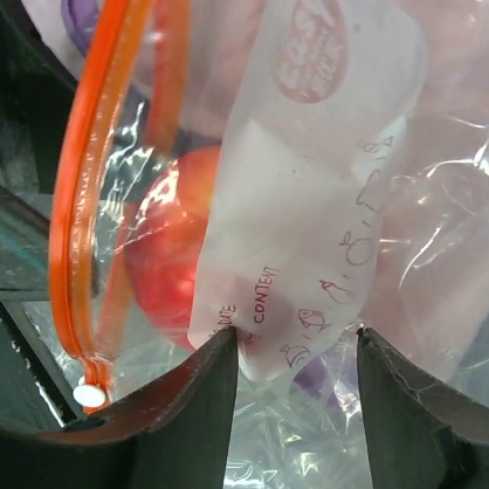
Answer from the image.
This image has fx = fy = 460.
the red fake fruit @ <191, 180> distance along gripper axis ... 27 millimetres
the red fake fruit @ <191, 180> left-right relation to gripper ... left
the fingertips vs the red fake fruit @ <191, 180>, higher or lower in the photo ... lower
